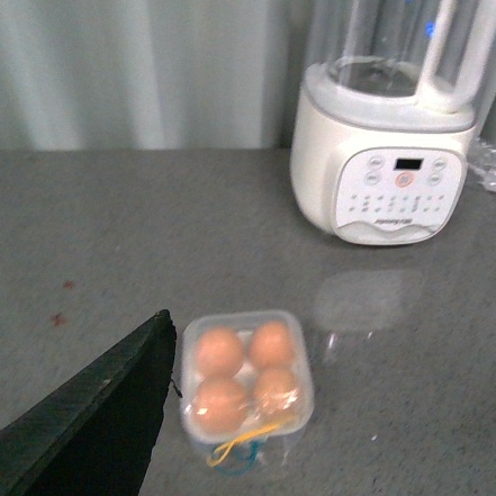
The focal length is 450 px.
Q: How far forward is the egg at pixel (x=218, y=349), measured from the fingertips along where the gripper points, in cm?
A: About 18.7 cm
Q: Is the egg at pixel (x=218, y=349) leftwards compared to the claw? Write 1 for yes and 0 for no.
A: 1
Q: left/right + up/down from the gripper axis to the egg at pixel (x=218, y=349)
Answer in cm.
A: Left 8.5 cm; down 19.0 cm
